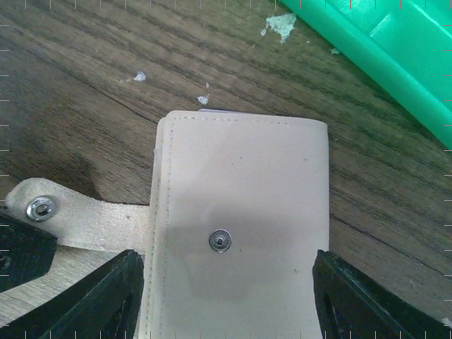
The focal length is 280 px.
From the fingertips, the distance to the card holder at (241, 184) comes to 3.4cm.
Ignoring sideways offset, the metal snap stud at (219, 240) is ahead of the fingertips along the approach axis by 1.7cm.
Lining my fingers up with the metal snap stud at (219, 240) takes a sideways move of 0.4cm left.
